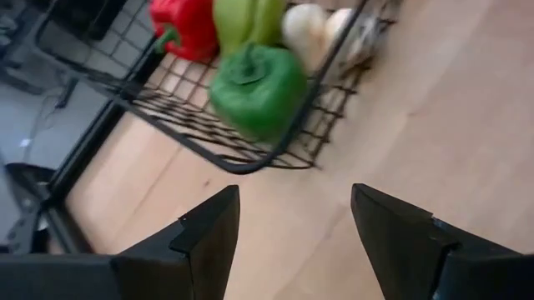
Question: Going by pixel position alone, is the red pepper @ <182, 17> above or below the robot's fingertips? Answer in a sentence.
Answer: In the image, the red pepper @ <182, 17> is above the robot's fingertips.

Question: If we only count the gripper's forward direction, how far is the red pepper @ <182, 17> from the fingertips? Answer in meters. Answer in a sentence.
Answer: Ignoring sideways offset, the red pepper @ <182, 17> is ahead of the fingertips along the gripper's axis by 0.199 meters.

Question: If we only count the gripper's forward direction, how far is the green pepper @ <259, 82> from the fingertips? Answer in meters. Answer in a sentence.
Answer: Ignoring sideways offset, the green pepper @ <259, 82> is ahead of the fingertips along the gripper's axis by 0.106 meters.

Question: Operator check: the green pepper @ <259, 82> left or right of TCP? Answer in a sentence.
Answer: Relative to my fingers, the green pepper @ <259, 82> is on my left.

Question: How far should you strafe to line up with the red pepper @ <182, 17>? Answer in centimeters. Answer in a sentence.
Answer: The off-center distance of the red pepper @ <182, 17> from the gripper centerline is 9.7 centimeters to the left.

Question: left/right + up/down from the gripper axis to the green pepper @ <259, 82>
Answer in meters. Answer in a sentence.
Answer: To center the green pepper @ <259, 82> on the tool axis, the gripper moves 0.018 meters to the left and 0.036 meters up.

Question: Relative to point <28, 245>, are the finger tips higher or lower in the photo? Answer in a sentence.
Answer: In the photo, the finger tips appear higher than point <28, 245>.

